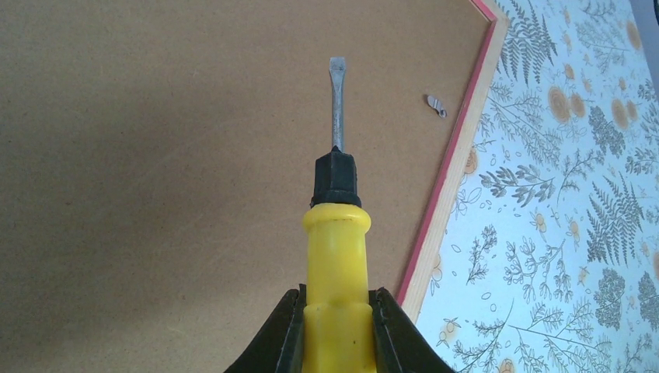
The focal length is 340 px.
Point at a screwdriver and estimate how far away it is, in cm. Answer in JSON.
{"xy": [336, 248], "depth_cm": 8.3}
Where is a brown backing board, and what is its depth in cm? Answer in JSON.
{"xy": [155, 155], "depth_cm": 15.6}
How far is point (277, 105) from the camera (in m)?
0.191
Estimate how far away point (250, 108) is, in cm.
18.2
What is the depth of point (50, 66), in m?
0.142
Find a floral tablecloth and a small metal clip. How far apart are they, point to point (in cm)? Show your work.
Floral tablecloth: at (559, 233), depth ≈ 31.2 cm
Small metal clip: at (436, 106), depth ≈ 25.1 cm
Offset in the image plane ≈ 17.0 cm
Depth offset = 31.2 - 25.1 = 6.1 cm
Total distance = √(offset in the image plane² + depth offset²) = √(17.0² + 6.1²) = 18.1 cm
